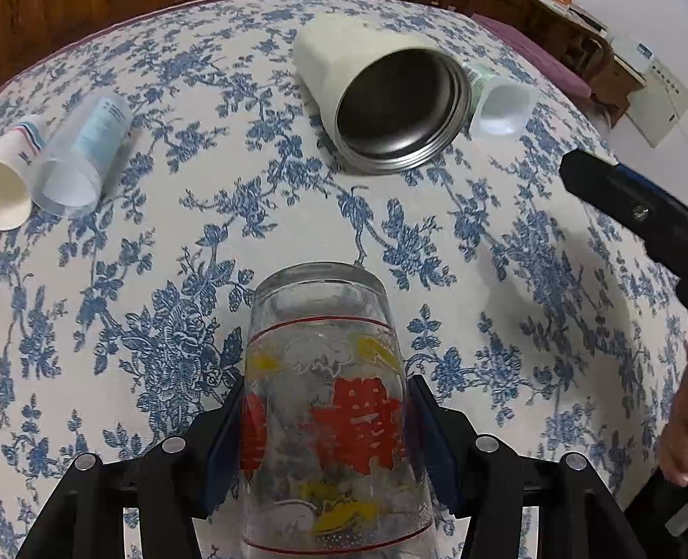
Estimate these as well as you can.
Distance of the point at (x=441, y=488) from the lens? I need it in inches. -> about 2.9 in
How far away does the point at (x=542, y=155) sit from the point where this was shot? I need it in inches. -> about 10.2 in
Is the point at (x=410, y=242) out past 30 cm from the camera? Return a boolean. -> false
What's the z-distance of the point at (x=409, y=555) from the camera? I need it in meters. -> about 0.064 m
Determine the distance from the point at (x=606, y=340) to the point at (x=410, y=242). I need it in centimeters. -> about 17.0 cm
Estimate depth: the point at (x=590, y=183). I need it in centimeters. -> about 8.9 cm
